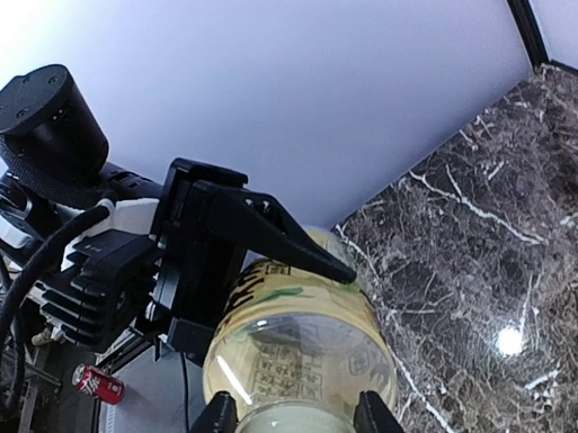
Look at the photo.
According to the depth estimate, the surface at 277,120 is 612 millimeters from the camera.
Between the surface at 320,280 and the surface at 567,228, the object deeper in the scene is the surface at 567,228.
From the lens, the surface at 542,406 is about 301 millimeters away.
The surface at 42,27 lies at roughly 449 millimeters from the camera.
